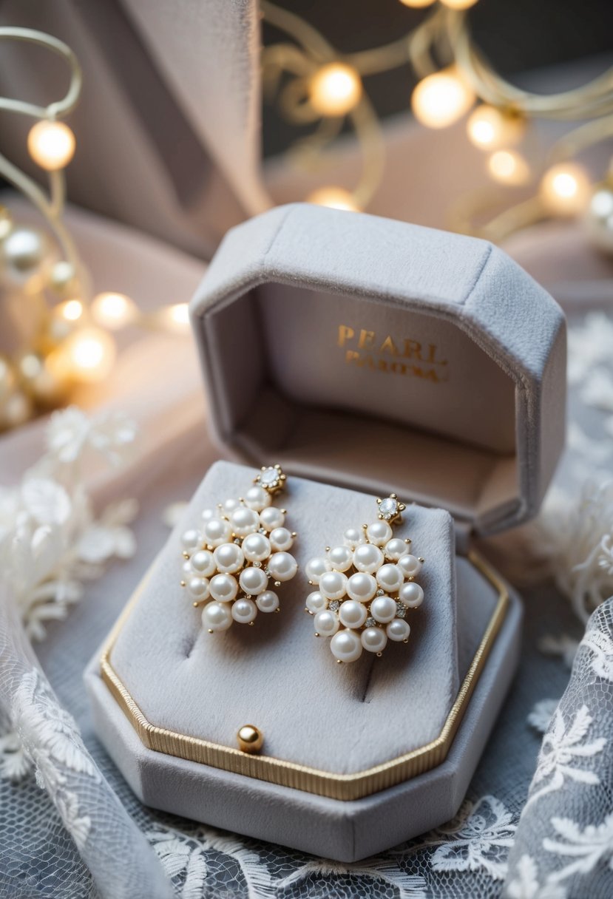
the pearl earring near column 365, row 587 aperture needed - 21 mm
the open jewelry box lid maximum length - 76 mm
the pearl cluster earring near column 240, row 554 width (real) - 21 mm
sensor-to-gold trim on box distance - 228 mm
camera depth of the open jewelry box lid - 264 mm
